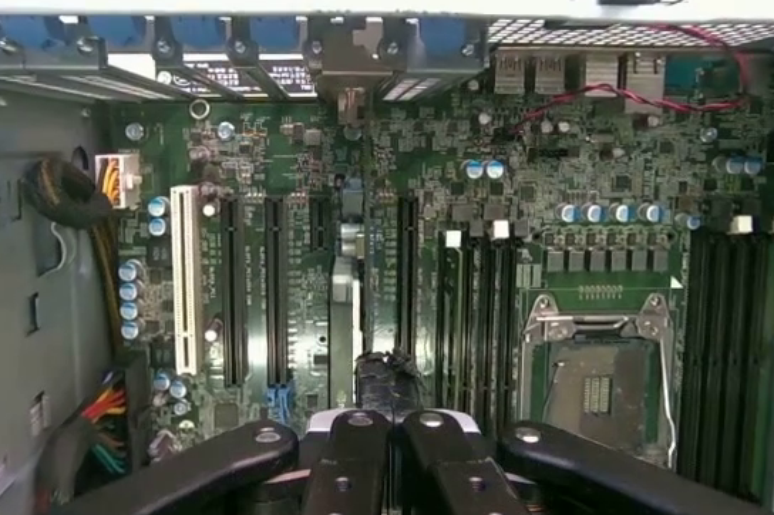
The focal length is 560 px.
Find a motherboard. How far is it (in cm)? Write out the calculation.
Position in the image: (495, 238)
Opposite edges: (120, 238), (690, 262)
Size in pixels = sqrt((690 - 120)^2 + (262 - 238)^2) = 571 px
Actual size ≈ 27.4 cm
Distance = focal length * actual size / size in pixels = 560 * 27.4 / 571 = 26.9 cm
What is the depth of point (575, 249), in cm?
26.8
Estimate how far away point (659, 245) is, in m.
0.270
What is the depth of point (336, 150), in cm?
26.0
